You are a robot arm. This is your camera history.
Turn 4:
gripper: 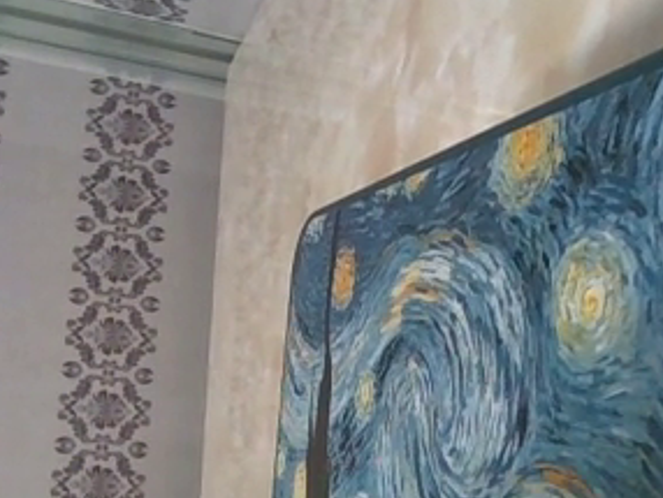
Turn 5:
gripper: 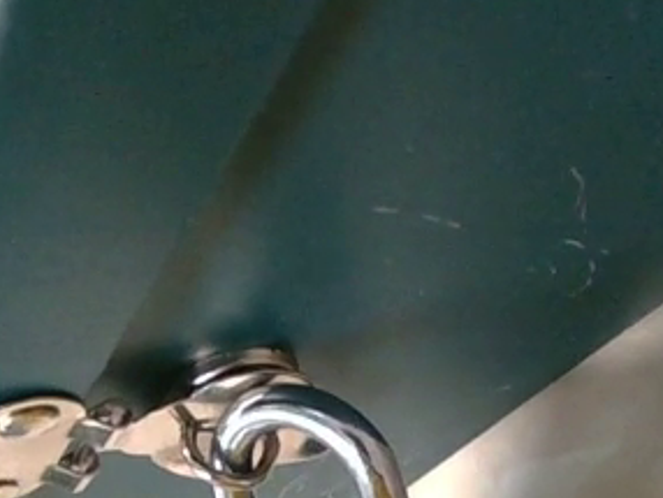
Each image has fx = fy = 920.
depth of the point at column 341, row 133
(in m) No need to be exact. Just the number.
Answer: 0.06
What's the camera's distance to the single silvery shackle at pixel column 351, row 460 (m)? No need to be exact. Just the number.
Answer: 0.08
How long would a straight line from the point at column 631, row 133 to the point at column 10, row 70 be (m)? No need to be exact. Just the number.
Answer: 0.04
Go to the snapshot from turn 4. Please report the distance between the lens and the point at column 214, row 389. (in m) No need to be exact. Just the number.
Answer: 0.67
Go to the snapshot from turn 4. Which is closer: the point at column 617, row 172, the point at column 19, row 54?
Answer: point at column 617, row 172
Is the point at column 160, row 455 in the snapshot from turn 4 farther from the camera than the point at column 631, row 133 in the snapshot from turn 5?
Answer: yes
